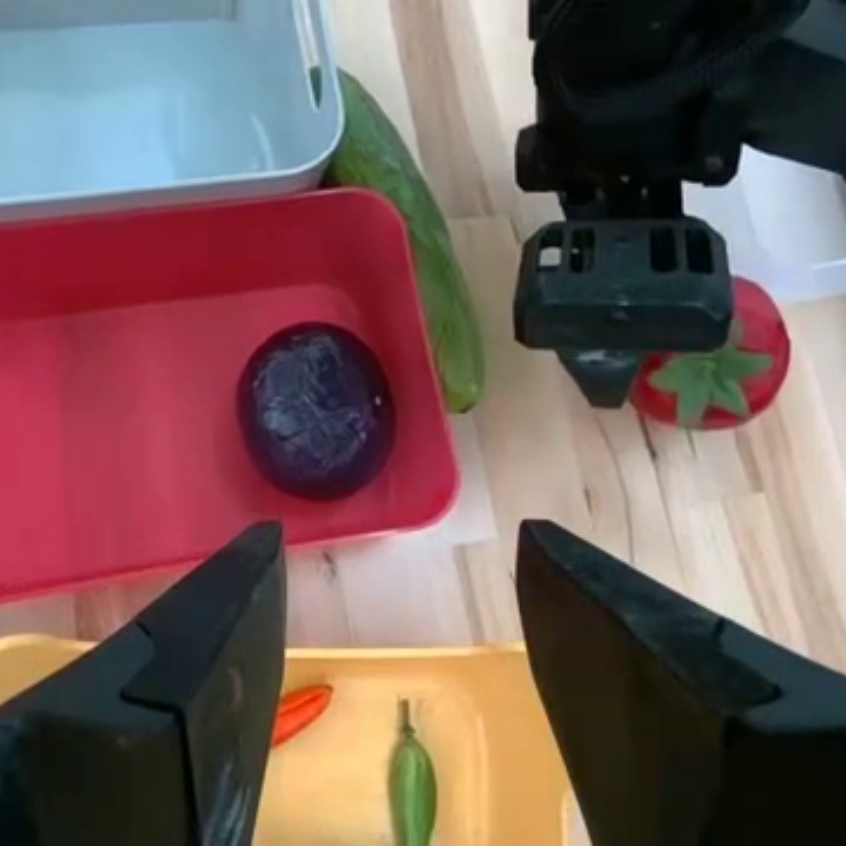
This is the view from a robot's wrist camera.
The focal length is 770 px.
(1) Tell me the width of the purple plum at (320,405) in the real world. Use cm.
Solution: Around 5.4 cm across.
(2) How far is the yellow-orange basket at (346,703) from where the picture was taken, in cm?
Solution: It's roughly 29.6 cm from the lens.
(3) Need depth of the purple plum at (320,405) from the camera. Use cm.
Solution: That's 27.0 cm.
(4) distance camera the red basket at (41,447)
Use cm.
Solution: About 30.7 cm from the camera.
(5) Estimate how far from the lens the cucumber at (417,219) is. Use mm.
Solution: Roughly 309 mm from the viewpoint.
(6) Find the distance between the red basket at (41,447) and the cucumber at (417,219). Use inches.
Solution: Just about 7.0 in.
